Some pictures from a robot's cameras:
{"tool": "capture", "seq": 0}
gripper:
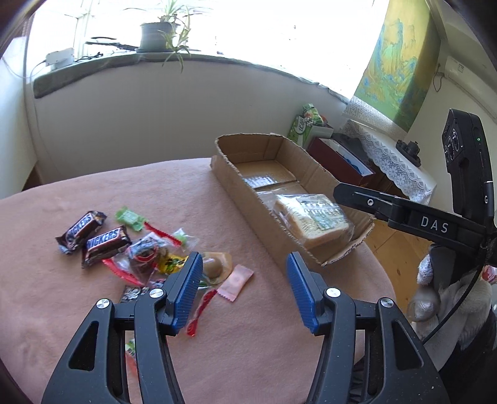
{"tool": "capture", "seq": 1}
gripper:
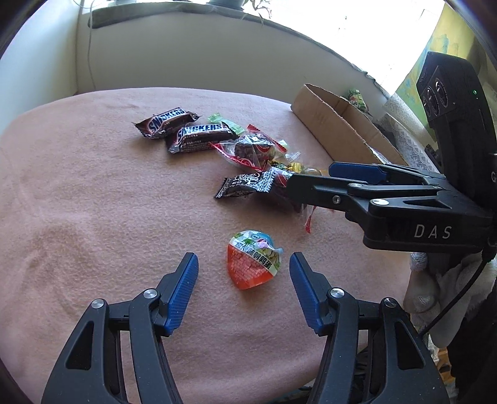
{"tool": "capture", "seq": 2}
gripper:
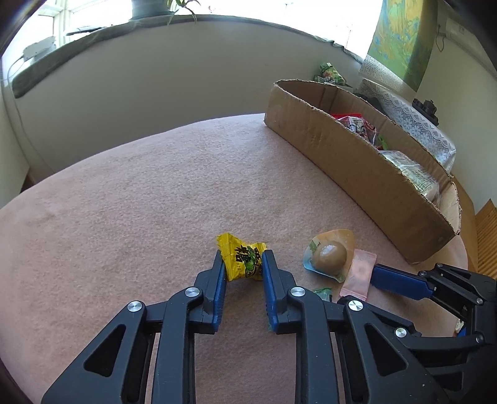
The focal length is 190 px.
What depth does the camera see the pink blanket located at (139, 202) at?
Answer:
14.4 centimeters
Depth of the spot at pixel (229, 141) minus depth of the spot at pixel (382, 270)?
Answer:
9.1 centimeters
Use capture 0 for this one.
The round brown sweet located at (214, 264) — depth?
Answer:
20.6 centimeters
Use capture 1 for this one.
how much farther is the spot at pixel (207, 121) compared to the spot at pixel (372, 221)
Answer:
16.5 centimeters
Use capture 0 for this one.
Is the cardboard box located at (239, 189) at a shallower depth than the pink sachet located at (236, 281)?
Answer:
no
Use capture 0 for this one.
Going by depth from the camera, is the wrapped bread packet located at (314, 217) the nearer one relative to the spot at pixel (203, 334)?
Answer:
no
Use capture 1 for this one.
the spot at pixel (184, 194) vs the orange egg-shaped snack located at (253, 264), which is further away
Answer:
the spot at pixel (184, 194)
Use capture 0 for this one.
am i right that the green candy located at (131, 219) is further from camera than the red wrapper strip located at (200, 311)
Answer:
yes
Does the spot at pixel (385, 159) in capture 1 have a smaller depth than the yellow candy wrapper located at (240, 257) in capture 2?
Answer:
no
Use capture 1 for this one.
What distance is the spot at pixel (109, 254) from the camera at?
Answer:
10.7 centimeters
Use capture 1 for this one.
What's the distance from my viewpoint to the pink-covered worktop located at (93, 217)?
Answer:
11.6 centimeters
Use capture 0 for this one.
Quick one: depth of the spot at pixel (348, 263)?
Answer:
26.1 centimeters
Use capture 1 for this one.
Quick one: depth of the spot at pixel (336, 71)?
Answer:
64.3 centimeters
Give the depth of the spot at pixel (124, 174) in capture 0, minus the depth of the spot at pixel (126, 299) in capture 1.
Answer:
18.4 centimeters
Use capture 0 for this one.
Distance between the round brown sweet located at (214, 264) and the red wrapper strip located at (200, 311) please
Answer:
5.6 centimeters
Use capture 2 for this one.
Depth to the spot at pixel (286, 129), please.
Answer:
20.9 centimeters
